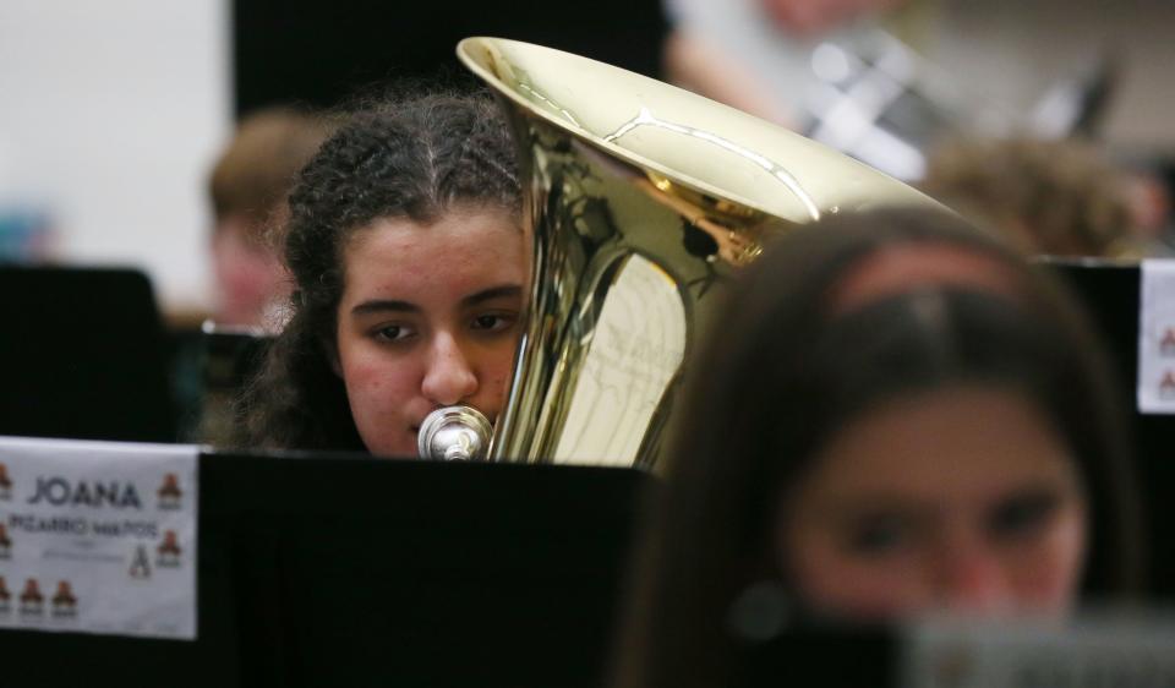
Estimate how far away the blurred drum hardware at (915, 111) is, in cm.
677.9
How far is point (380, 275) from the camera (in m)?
4.122
